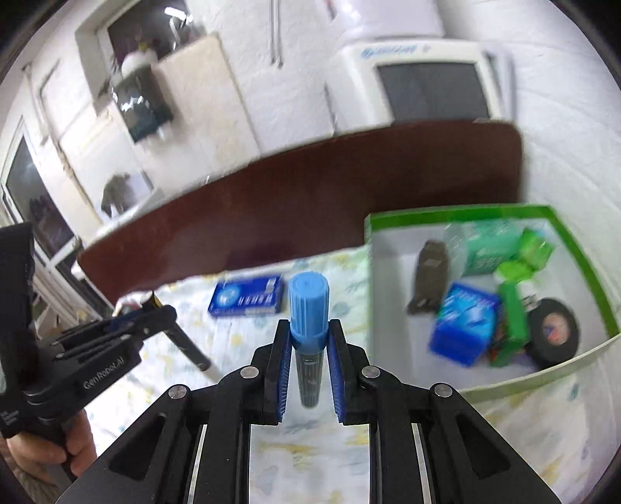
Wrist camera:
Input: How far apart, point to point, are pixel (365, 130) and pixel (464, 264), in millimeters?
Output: approx. 178 mm
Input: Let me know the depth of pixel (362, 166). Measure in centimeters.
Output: approx. 20.9 cm
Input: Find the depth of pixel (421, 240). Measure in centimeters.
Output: approx. 26.0 cm
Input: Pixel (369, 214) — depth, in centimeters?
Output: approx. 24.4 cm
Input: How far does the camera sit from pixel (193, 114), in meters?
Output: approx. 0.594 m
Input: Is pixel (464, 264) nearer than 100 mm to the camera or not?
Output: no
